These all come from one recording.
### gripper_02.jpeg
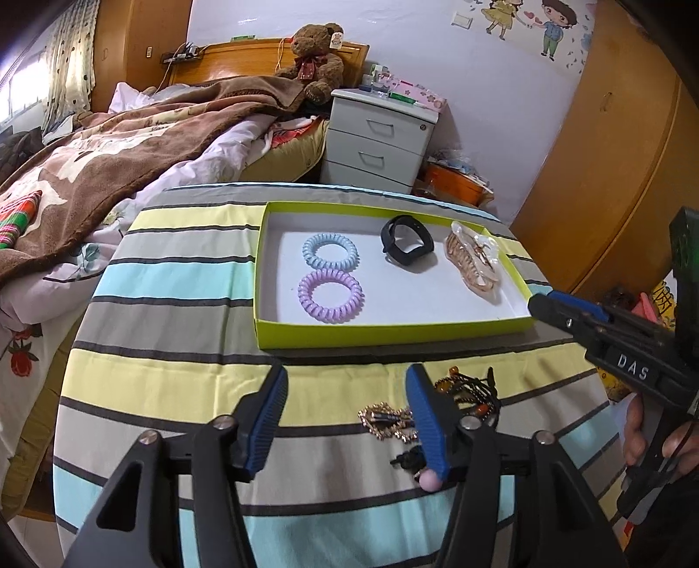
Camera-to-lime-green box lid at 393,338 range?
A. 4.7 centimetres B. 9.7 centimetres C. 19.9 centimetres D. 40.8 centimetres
C. 19.9 centimetres
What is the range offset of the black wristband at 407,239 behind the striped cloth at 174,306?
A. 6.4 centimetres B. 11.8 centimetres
B. 11.8 centimetres
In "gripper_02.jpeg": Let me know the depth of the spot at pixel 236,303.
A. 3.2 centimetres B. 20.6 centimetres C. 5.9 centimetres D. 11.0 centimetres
B. 20.6 centimetres
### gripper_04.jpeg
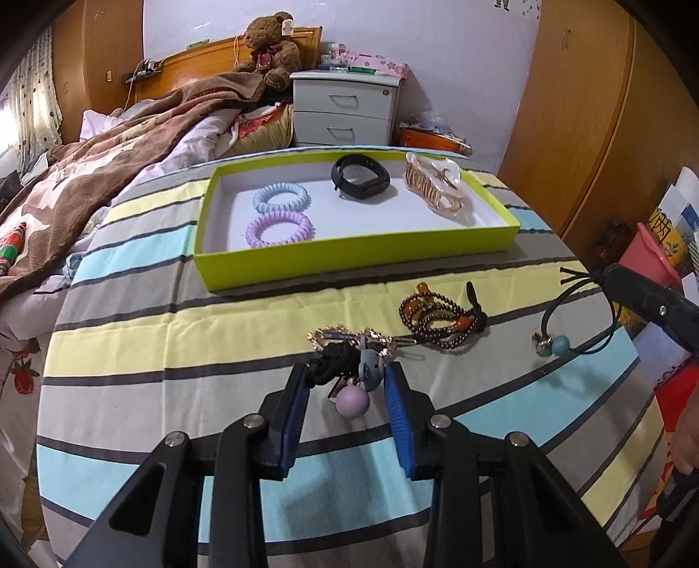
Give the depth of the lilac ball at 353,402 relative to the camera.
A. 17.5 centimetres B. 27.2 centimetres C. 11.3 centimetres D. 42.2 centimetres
C. 11.3 centimetres
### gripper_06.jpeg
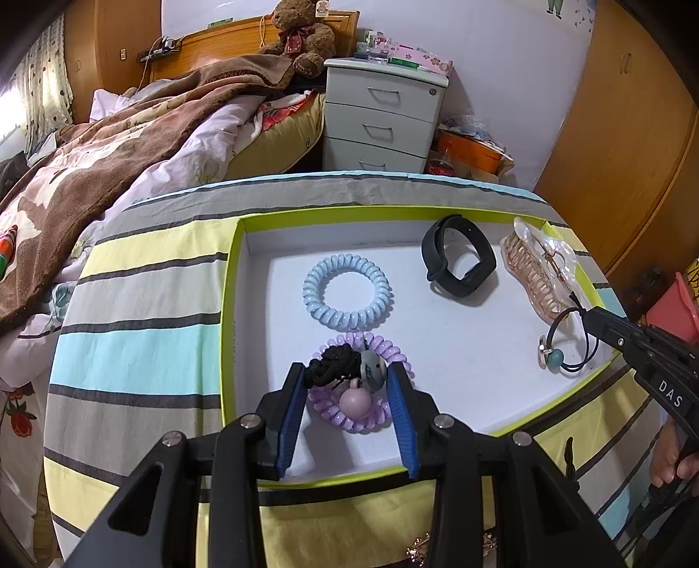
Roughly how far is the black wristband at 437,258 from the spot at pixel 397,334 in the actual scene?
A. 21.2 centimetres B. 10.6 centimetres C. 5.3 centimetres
C. 5.3 centimetres
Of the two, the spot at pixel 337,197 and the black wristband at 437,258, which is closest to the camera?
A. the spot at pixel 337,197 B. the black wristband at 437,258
B. the black wristband at 437,258
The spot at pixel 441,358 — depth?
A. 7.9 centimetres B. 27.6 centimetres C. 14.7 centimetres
C. 14.7 centimetres
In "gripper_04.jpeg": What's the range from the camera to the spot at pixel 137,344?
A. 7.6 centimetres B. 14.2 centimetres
B. 14.2 centimetres
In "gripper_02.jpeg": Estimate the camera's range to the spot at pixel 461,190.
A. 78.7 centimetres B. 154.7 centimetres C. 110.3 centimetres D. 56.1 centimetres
C. 110.3 centimetres
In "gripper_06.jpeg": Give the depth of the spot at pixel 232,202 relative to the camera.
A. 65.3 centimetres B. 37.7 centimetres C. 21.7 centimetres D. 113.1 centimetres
C. 21.7 centimetres
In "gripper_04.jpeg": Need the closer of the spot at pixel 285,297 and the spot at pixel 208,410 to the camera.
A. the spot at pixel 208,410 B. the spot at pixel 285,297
A. the spot at pixel 208,410
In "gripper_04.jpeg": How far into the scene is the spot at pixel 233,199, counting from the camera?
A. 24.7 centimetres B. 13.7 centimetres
A. 24.7 centimetres
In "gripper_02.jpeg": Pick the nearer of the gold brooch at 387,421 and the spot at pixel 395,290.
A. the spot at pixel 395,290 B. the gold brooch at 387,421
B. the gold brooch at 387,421
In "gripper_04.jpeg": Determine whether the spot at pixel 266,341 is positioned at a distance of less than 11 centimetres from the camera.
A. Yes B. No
B. No
